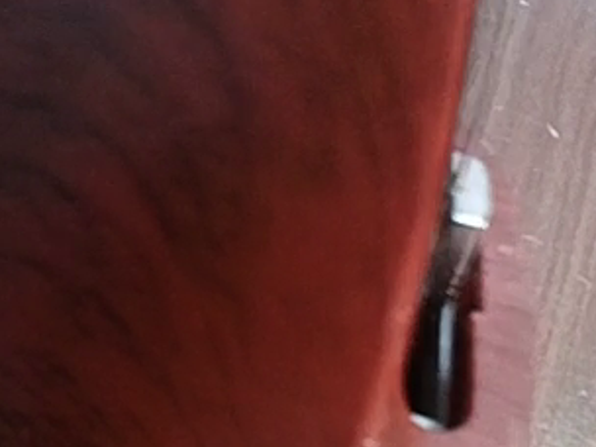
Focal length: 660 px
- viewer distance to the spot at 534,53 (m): 0.258
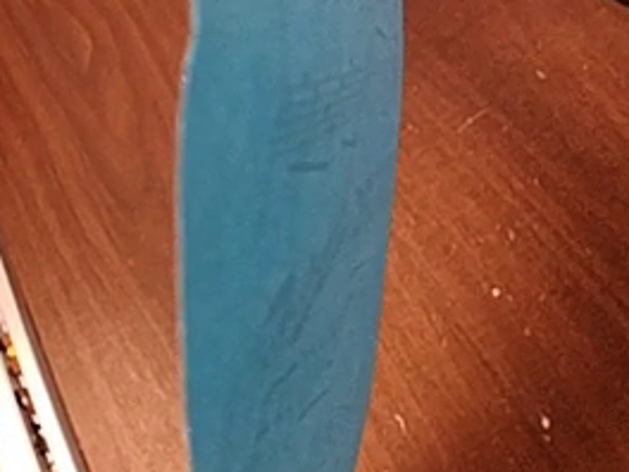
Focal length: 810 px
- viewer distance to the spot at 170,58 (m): 0.454
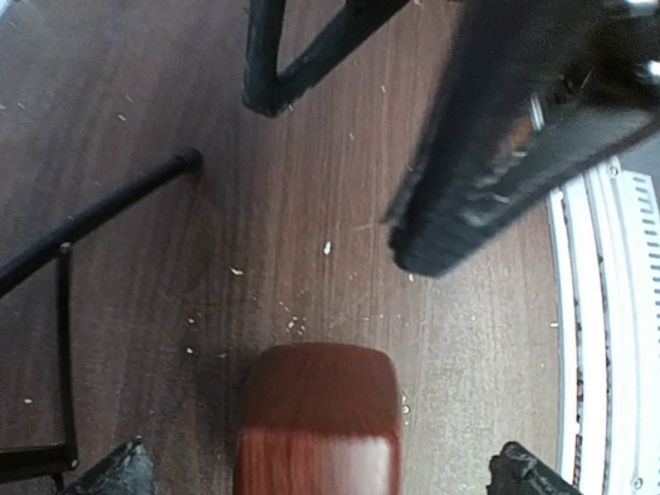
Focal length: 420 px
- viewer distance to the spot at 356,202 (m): 0.324
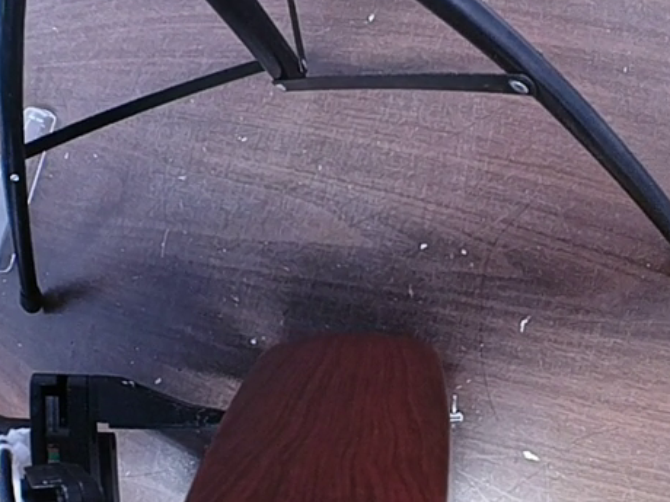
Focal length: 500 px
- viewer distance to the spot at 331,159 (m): 0.282
